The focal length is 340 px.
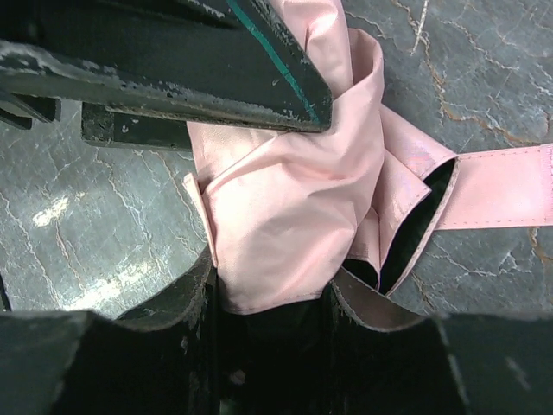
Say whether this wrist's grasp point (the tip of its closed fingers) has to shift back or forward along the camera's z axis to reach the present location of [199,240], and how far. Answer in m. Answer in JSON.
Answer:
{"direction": "forward", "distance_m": 0.029}

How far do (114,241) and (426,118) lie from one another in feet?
0.583

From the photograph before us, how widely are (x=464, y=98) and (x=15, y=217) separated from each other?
0.276 metres

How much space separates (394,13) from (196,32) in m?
0.107

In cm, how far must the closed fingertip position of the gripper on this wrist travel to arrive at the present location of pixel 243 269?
4.8

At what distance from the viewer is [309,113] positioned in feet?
0.312

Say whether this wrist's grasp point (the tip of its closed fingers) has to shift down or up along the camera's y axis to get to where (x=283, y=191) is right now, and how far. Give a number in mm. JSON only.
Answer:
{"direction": "up", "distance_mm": 23}

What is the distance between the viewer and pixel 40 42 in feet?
0.203

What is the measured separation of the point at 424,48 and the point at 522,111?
0.149ft

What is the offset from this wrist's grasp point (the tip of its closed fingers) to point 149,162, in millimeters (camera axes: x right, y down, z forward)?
(-69, -43, 41)

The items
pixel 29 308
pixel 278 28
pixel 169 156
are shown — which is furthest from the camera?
pixel 29 308

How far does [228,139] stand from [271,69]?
1.07 inches

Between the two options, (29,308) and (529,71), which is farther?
(29,308)

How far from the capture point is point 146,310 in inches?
2.99

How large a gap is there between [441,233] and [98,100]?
0.422 feet

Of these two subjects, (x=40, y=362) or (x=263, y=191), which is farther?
(x=263, y=191)

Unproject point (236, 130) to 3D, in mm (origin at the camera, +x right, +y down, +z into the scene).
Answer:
(-12, -24, 106)

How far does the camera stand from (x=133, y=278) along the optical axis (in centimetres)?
19.3

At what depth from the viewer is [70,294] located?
8.29 inches

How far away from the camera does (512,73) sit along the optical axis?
5.11 inches

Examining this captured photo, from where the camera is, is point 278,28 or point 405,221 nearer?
point 278,28

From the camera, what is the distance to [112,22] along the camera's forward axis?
69mm

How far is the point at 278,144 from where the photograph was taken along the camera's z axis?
9.8cm

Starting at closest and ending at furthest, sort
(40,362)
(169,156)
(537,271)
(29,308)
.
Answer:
(40,362) → (537,271) → (169,156) → (29,308)

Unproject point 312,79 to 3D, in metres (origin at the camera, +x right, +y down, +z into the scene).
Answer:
(0.011, -0.037, 0.096)

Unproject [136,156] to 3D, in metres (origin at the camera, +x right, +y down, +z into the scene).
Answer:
(-0.080, -0.030, 0.194)

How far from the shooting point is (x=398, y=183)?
5.10 inches
